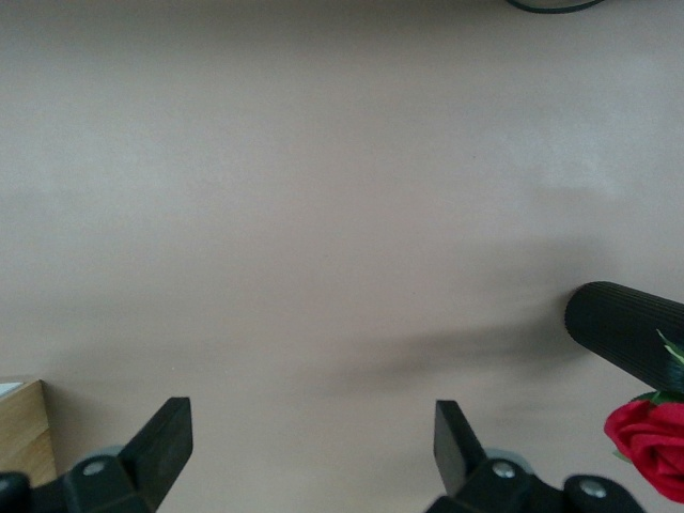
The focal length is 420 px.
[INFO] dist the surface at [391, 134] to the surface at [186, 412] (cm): 46.9
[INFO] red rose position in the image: [649, 433]
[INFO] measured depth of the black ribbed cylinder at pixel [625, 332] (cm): 44.9
